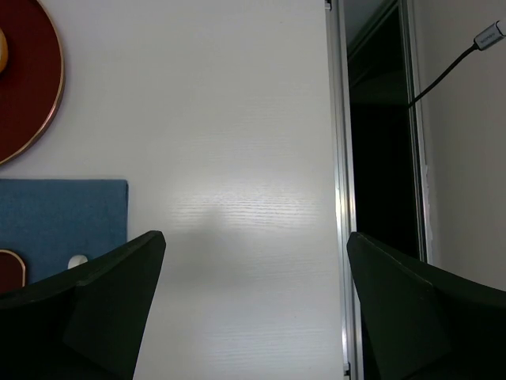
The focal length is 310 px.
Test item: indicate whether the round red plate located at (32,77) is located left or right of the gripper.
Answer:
Left
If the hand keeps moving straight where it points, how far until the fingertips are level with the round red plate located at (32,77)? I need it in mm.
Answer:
318 mm
